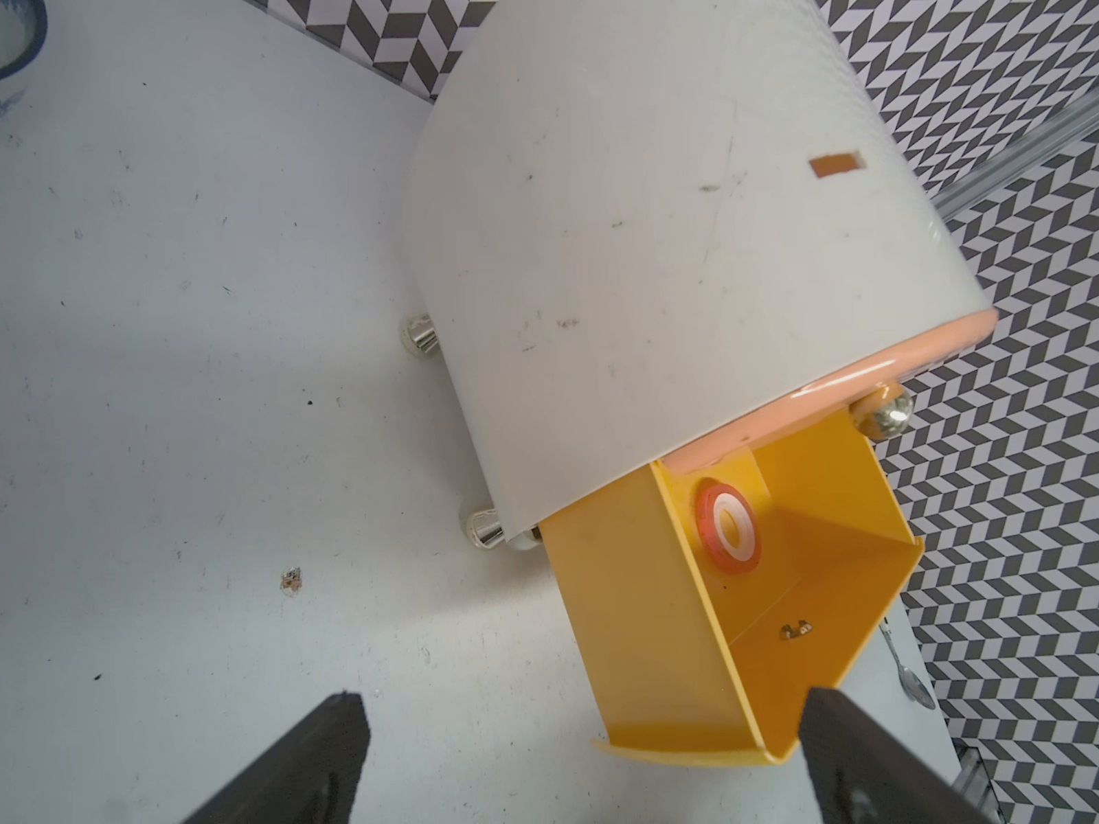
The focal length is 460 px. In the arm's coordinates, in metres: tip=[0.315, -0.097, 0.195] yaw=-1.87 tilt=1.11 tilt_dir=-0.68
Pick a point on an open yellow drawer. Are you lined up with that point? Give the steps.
Open yellow drawer: at (635, 571)
Where the gripper would land if lowered straight down: (326, 704)
Offset right in the picture ~ 0.060 m
Offset up in the picture ~ 0.037 m
Picture right, in the arm's axes = (cos(yaw), sin(yaw)) = (cos(-1.87), sin(-1.87)) = (-0.295, -0.956)
Picture up, in the arm's axes = (-sin(yaw), cos(yaw)) = (0.956, -0.295)
Move = offset right * picture right + offset up * picture up = 0.060 * (-0.295, -0.956) + 0.037 * (0.956, -0.295) = (0.018, -0.068) m
New position = tip + move = (0.315, -0.097) + (0.018, -0.068) = (0.333, -0.165) m
Distance to move = sqrt(0.018**2 + (-0.068)**2) = 0.070 m
Lined up (within 0.02 m)? 0.070 >= 0.02, so no
